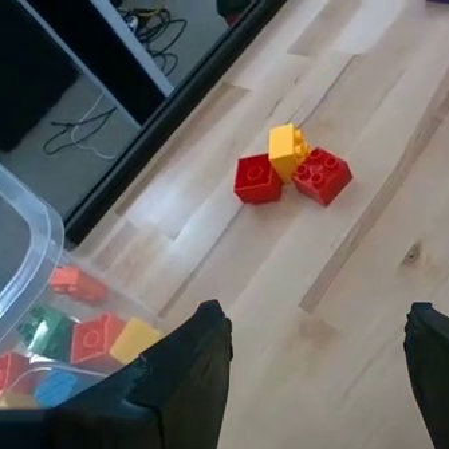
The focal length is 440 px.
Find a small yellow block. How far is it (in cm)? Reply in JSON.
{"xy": [290, 148], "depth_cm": 32.3}
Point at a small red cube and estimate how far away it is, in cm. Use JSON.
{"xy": [256, 178], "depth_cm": 33.6}
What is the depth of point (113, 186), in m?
0.418
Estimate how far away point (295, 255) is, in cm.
31.6
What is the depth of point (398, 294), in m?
0.273
